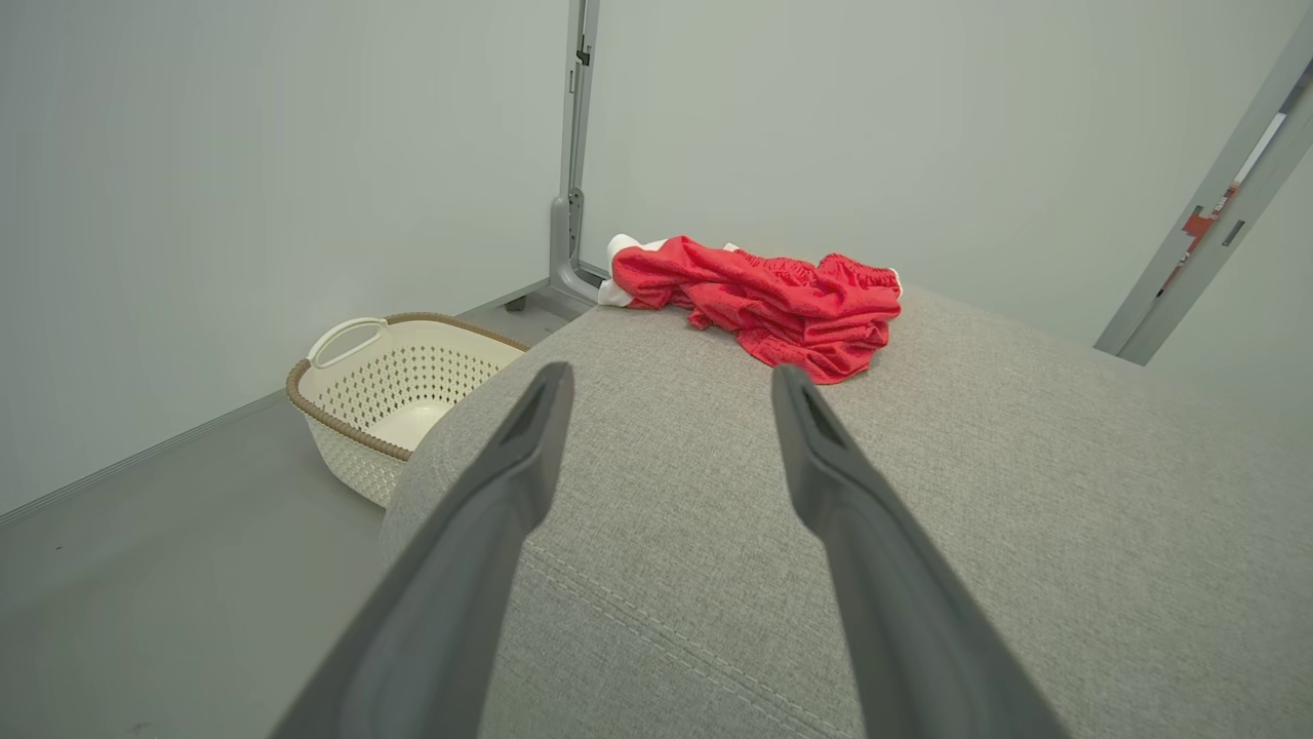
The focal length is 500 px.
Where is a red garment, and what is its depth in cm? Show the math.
Position in the image: (808, 314)
Edges: (615, 256), (887, 336)
Size in the image = sqrt((887 - 615)^2 + (336 - 256)^2) = 284 px
Real size ≈ 21.2 cm
Depth = focal length * real size / size in the image = 500 * 21.2 / 284 = 37.3 cm
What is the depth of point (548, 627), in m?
0.231
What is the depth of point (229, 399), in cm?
58.3
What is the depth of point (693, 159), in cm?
93.2
